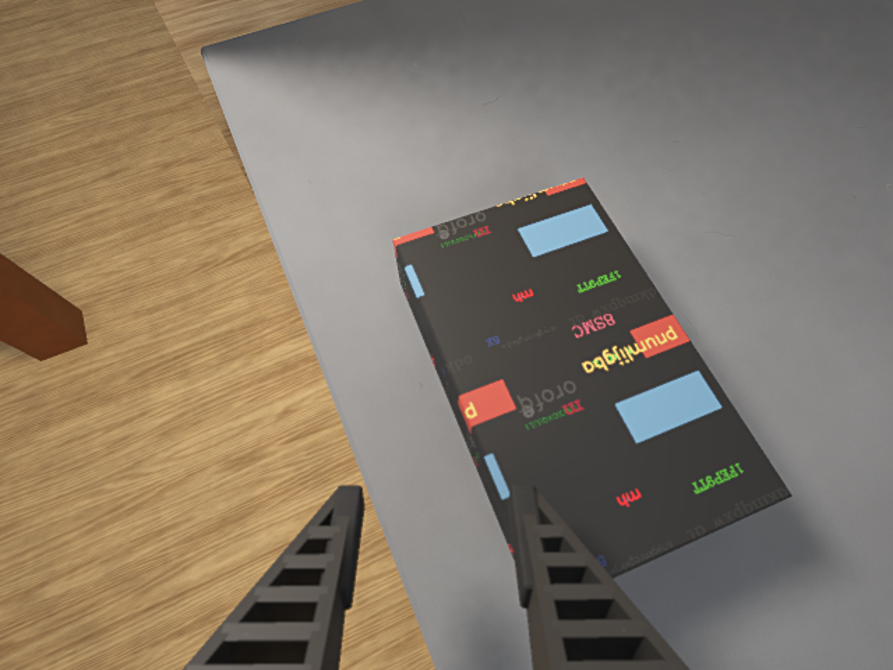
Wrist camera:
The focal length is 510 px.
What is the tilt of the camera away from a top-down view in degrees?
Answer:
about 25°
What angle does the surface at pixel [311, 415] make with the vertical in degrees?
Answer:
about 90°
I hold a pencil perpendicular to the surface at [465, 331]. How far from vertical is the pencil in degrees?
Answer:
about 0°
